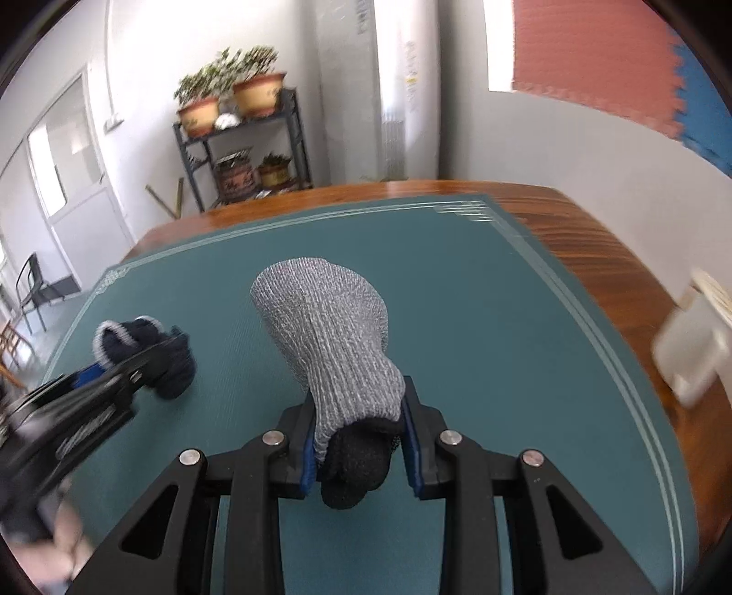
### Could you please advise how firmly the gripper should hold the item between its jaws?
Gently but securely; it's soft fabric.

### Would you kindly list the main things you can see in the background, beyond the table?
Potted plants, a dark shelf, a door, a chair, wrapped rolls, foam mats

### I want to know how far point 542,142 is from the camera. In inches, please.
About 19.4 in

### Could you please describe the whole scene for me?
A black gripper holds a grey knitted fabric item above a wooden table with a green covering, while another gripper on the left holds a dark bundle with a pale trim. Behind the table are potted plants on a dark shelf, tall wrapped rolls and a white door. Red and blue foam mats are on the wall at the right.

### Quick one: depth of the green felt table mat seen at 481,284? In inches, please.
About 10.3 in

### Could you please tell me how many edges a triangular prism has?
A triangular prism has nine edges.

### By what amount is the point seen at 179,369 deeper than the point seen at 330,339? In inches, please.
About 2.0 in

